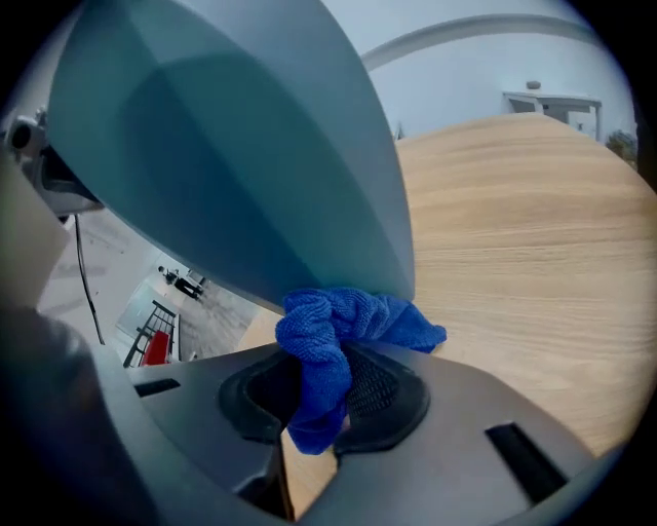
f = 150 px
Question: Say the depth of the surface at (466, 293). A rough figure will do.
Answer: Its depth is about 12 centimeters.

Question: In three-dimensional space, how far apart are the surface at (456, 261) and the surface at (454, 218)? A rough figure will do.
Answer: Close to 8 centimeters.

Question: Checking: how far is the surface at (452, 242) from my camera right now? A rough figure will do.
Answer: Roughly 16 centimeters from the viewpoint.

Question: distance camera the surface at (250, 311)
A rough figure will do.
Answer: 193 centimeters, roughly.

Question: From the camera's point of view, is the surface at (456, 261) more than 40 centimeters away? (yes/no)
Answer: No.

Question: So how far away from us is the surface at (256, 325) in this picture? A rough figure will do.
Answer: Approximately 28 centimeters.

